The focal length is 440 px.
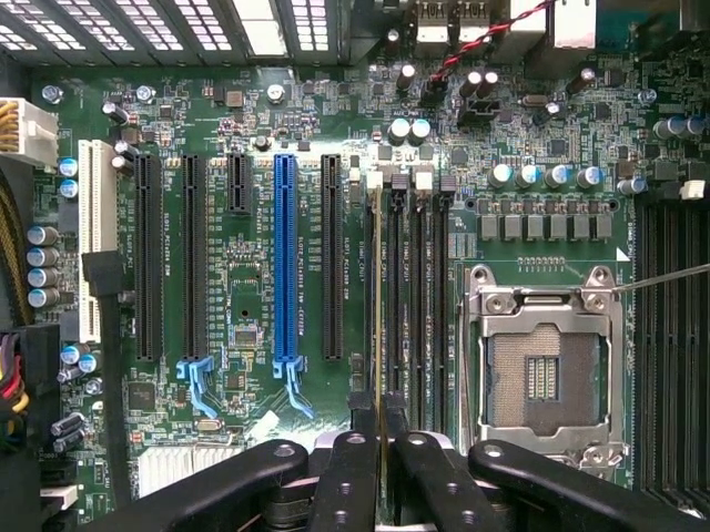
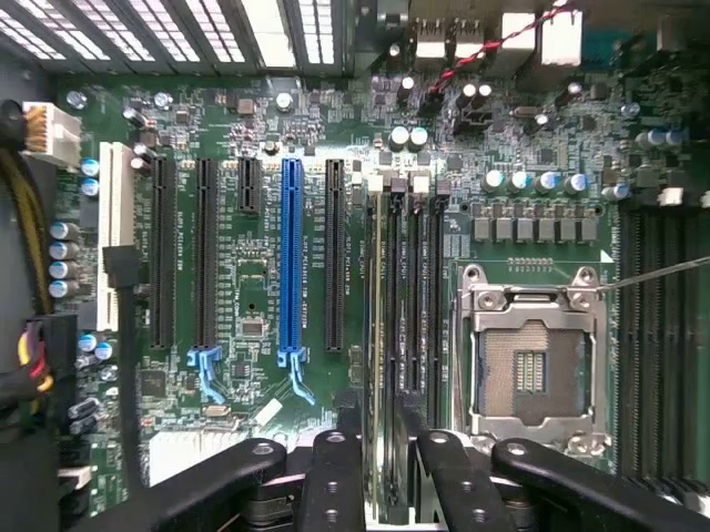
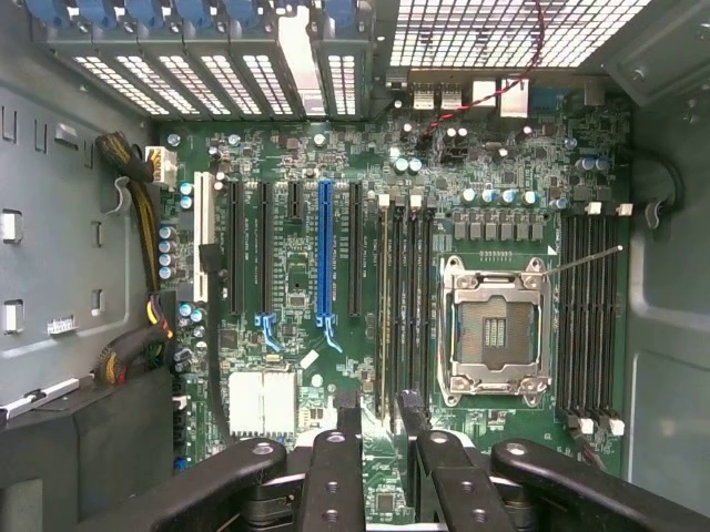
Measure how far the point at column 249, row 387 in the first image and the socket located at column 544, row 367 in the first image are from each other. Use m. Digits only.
0.134
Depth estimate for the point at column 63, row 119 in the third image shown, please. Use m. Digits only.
0.213
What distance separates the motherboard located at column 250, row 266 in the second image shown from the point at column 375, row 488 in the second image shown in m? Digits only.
0.120
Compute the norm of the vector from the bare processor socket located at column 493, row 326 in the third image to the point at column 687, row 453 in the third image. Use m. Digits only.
0.126
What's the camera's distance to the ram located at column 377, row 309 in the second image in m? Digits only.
0.209
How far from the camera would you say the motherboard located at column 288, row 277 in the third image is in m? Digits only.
0.300
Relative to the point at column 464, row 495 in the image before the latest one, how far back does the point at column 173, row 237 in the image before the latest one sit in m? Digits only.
0.126
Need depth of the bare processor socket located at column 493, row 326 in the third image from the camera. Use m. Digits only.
0.296
